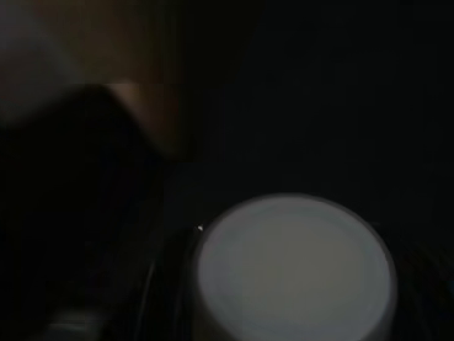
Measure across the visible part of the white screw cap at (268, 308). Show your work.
Physical span ≈ 3.0 cm
Endpoints: (195, 308), (395, 308)
Span in the image = 395 − 195 = 200 px
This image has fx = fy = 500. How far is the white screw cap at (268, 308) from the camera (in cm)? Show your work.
Depth = focal length × physical span / span in the image = 500 × 3.0 / 200 = 7.5 cm
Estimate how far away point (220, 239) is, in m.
0.084
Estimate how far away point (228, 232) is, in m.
0.085
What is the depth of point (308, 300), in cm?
7.5
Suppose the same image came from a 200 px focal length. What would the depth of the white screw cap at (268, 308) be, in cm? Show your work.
Depth = focal length × physical span / span in the image = 200 × 3.0 / 200 = 3.0 cm
